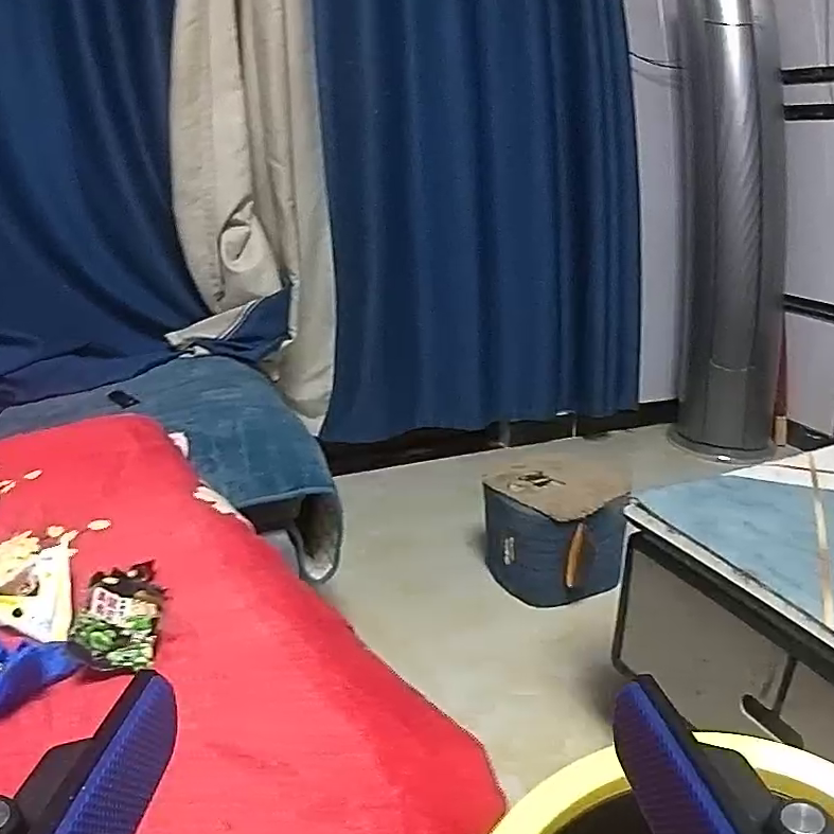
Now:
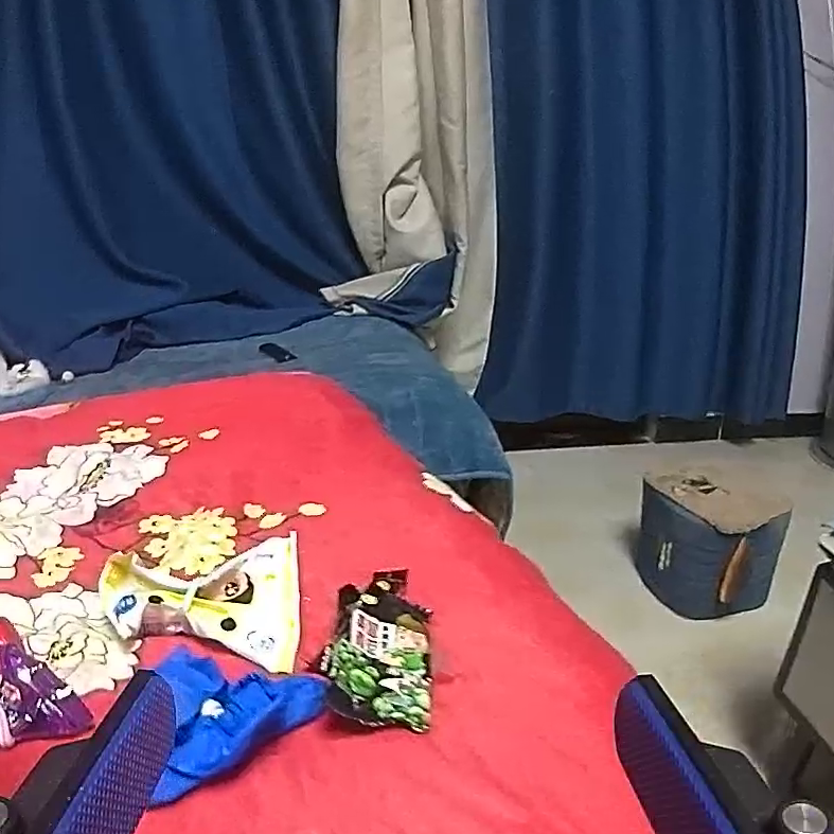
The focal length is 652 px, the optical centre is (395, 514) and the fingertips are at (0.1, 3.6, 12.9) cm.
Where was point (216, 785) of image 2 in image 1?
out of view
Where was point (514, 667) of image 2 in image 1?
[229, 625]
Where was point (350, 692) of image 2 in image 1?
[90, 648]
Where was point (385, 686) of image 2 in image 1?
[119, 643]
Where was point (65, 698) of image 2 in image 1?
out of view
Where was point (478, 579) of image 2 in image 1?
[217, 563]
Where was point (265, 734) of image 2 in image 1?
[28, 683]
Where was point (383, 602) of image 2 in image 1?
[123, 582]
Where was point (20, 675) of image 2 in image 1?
out of view
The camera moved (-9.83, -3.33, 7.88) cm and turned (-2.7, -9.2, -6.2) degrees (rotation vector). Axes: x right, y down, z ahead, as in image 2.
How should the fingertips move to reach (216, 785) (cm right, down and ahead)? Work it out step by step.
In image 1: out of view, so can't triangulate
Estimated depth ≈ 23.2 cm
Right of the camera ≈ -7.0 cm
Down from the camera ≈ 10.6 cm
From the fingertips = (right, down, depth) − fingertips = (-7.0, 10.6, 23.2) − (0.1, 3.6, 12.9) = (-7.1, 7.0, 10.3) cm
Between the fingers? no
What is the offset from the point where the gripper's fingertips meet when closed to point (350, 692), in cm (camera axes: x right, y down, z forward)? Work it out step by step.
In image 1: (90, 648)
Lens distortion: too large to triangulate
Estimated depth ≈ 26.5 cm
Right of the camera ≈ -1.9 cm
Down from the camera ≈ 7.5 cm
From the fingertips = (right, down, depth) − fingertips = (-1.9, 7.5, 26.5) − (0.1, 3.6, 12.9) = (-2.0, 3.9, 13.6) cm
Between the fingers? no
